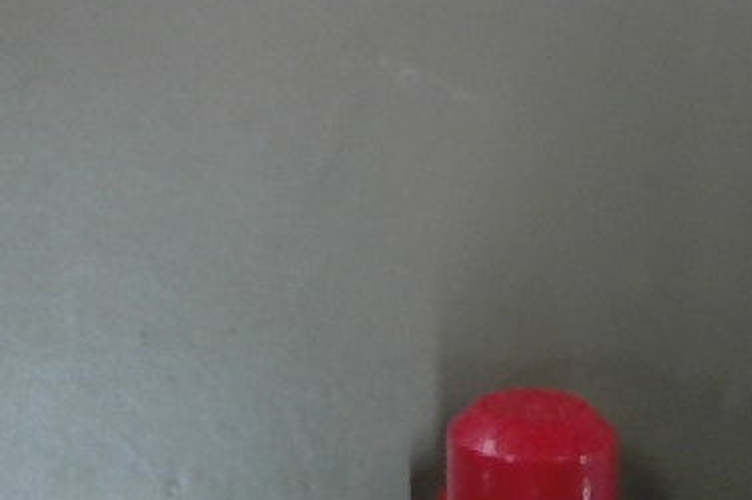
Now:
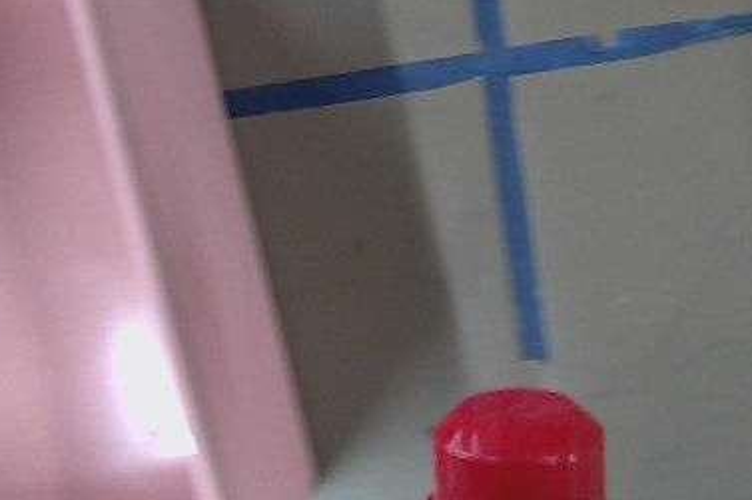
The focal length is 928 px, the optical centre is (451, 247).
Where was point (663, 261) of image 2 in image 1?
out of view
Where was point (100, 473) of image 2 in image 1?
out of view
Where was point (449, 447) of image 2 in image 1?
moved
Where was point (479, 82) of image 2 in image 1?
out of view
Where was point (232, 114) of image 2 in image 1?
out of view
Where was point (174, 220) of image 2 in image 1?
out of view
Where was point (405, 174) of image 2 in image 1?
out of view
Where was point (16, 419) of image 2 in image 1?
out of view
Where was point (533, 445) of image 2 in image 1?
moved
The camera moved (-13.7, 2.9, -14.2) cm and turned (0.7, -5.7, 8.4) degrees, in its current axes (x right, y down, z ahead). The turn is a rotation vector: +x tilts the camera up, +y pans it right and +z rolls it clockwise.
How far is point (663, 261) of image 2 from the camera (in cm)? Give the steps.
In image 1: out of view, so can't triangulate
Depth by eye ≈ 31.5 cm
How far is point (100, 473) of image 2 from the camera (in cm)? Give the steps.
In image 1: out of view, so can't triangulate
Depth by eye ≈ 34.9 cm
